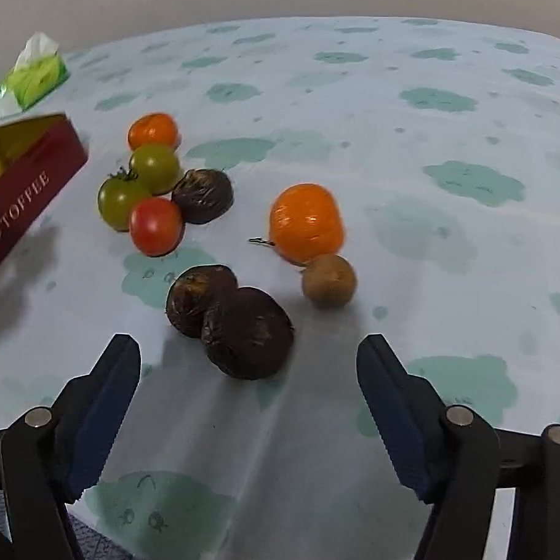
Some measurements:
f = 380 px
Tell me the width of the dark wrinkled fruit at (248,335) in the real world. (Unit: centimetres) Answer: 3.8
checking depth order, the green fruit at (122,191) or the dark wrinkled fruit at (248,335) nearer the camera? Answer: dark wrinkled fruit
